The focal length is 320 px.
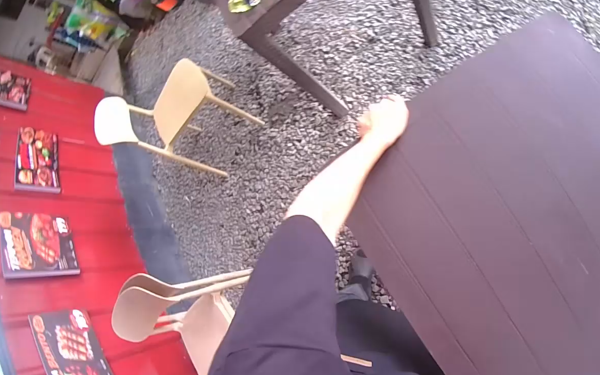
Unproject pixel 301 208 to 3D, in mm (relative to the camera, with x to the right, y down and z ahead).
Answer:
(2, 23, 355)

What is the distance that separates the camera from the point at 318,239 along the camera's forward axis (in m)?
0.321

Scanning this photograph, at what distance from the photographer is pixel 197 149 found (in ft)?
6.459

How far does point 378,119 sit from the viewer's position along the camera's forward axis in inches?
20.23

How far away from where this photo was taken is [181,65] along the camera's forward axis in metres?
1.431

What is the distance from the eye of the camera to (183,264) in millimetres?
1816

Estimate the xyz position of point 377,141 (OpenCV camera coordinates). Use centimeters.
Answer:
(12.0, -7.2, 47.8)

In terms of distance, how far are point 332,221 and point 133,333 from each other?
1.089 m

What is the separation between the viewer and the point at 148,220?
1891 millimetres

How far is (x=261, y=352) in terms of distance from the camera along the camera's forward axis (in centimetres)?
16.0

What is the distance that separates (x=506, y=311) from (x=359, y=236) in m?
0.296

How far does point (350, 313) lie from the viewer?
0.699 metres

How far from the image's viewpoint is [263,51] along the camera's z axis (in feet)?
2.933

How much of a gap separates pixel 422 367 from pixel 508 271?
13.37 inches

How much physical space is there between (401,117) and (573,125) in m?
0.311

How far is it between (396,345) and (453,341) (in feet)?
0.716

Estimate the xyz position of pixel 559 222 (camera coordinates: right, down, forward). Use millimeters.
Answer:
(411, 51, 377)
